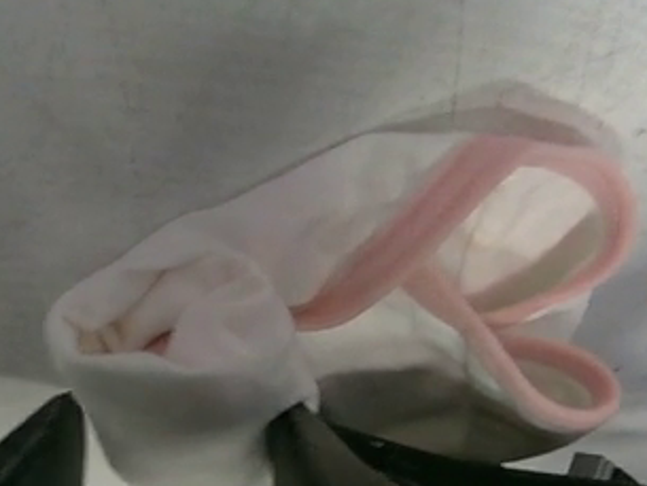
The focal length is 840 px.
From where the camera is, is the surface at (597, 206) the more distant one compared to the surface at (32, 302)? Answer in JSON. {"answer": true}
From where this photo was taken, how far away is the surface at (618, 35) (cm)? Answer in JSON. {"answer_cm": 13.7}
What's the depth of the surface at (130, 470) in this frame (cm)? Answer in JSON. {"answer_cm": 14.0}
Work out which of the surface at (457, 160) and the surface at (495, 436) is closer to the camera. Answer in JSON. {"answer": "surface at (457, 160)"}
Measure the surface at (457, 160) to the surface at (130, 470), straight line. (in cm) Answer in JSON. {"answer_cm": 7.6}
